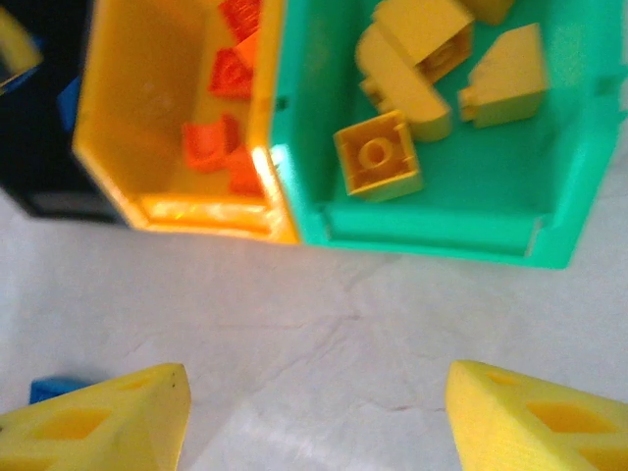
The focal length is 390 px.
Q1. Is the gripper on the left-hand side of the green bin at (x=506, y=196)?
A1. Yep.

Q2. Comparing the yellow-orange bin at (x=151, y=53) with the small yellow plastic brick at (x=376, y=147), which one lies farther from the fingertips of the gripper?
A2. The yellow-orange bin.

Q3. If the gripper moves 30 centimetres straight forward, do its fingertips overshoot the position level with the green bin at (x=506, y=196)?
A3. Yep.

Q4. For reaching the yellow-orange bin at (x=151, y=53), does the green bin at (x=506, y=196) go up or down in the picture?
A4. Up.

